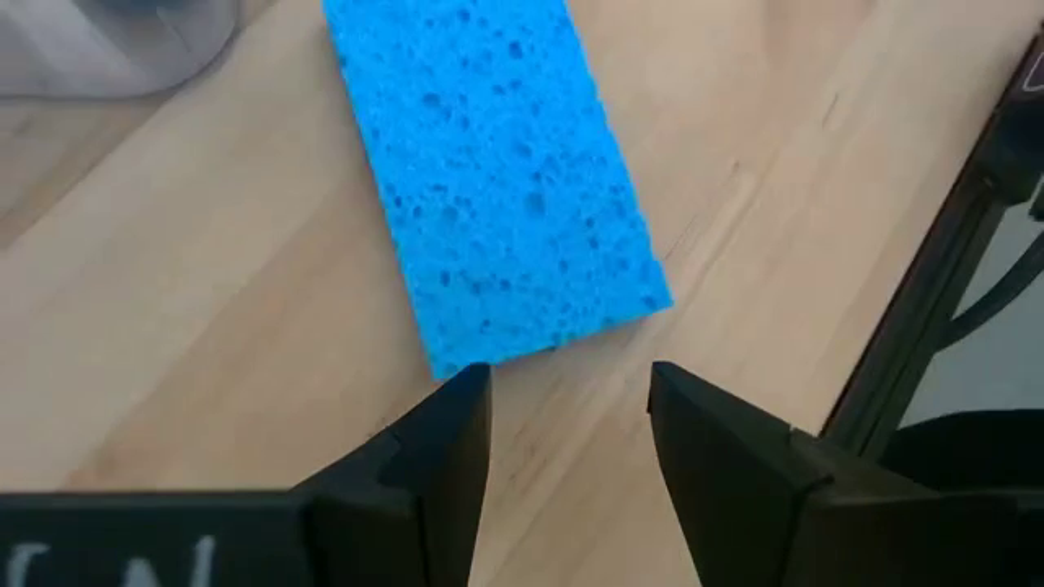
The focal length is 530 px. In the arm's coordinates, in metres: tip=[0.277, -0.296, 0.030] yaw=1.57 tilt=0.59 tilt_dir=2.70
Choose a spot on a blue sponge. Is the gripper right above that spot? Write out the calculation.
Blue sponge: pixel (530, 268)
Going straight down, the gripper lands at: (528, 391)
Gap right in the picture ≈ -0.003 m
Gap up in the picture ≈ 0.030 m
Picture right, in the arm's axes = (cos(yaw), sin(yaw)) = (cos(1.57), sin(1.57)) = (0.001, 1.000)
Picture up, in the arm's axes = (-sin(yaw), cos(yaw)) = (-1.000, 0.001)
Move = gap right × picture right + gap up × picture up = -0.003 × (0.001, 1.000) + 0.030 × (-1.000, 0.001) = (-0.030, -0.003) m
Target = tip + move = (0.277, -0.296) + (-0.030, -0.003) = (0.247, -0.299) m
Length of the move = √((-0.030)² + (-0.003)²) = 0.030 m
Lined up (within 0.02 m)? 0.030 ≥ 0.02, so no
